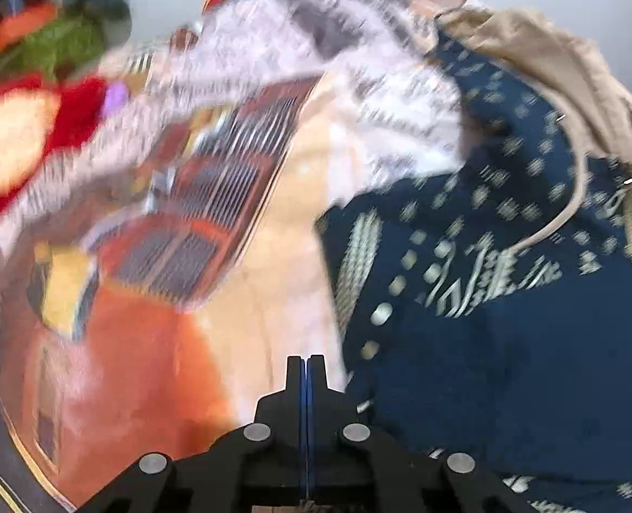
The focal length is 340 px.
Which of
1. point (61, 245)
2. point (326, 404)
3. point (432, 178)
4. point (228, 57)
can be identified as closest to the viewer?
point (326, 404)

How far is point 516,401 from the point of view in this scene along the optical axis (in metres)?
0.131

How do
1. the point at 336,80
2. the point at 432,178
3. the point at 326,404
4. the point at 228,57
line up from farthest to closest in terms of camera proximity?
the point at 228,57
the point at 336,80
the point at 432,178
the point at 326,404

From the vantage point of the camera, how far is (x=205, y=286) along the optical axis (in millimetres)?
156

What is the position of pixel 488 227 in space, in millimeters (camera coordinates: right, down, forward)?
(109, -20, 192)

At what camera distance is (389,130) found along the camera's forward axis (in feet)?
0.726

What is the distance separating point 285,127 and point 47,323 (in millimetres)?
189

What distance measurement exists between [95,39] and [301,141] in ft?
4.766

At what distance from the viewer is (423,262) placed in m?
0.181

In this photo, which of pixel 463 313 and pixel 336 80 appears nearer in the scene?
pixel 463 313

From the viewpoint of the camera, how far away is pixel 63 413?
0.305 feet

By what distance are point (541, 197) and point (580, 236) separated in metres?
0.041

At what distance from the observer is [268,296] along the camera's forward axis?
17.1cm

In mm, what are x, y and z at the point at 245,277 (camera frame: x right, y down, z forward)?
(-37, 11, 170)

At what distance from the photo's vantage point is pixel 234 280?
0.545ft

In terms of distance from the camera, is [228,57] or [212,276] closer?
[212,276]

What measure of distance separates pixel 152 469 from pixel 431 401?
0.391 feet

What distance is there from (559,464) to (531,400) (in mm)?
38

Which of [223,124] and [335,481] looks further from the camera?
[223,124]

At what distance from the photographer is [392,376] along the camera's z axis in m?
0.145

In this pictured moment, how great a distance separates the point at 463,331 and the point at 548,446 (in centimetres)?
7.9

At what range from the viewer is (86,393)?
10.1 cm

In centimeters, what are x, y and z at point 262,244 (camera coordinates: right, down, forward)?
(-3.0, -0.7, 18.7)
